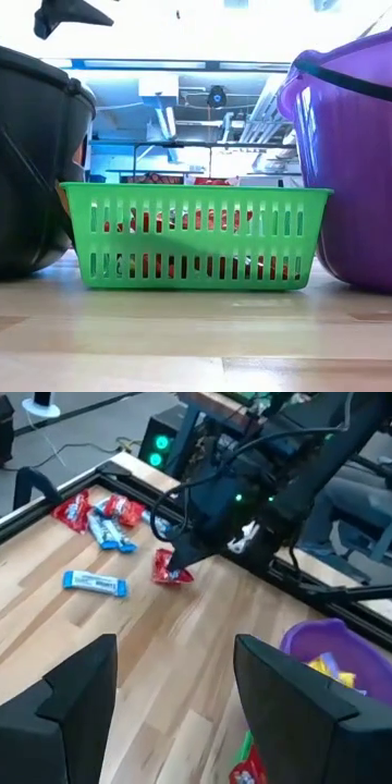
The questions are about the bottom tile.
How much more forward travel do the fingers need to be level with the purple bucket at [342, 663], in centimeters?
29.8 centimeters or so.
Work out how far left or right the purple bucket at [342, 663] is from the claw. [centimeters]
It comes to 24.0 centimeters right.
